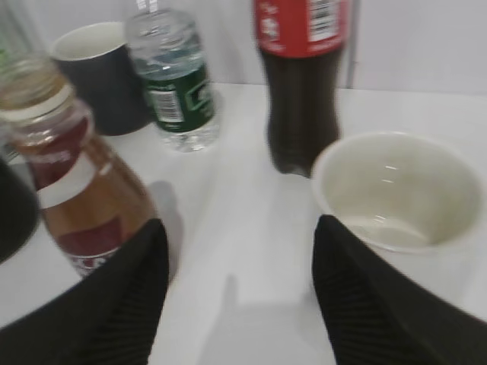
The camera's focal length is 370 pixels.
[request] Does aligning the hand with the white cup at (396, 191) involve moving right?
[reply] Yes
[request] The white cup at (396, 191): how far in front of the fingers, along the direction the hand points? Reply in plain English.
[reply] I'd say 99 millimetres.
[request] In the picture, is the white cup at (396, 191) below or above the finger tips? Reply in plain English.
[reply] In the picture, the white cup at (396, 191) is above the finger tips.
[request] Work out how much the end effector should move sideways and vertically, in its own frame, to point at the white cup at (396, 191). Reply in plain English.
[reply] Move 95 millimetres right and 33 millimetres down.
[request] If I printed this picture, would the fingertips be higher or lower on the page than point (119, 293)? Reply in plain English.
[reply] The fingertips are higher in the picture.
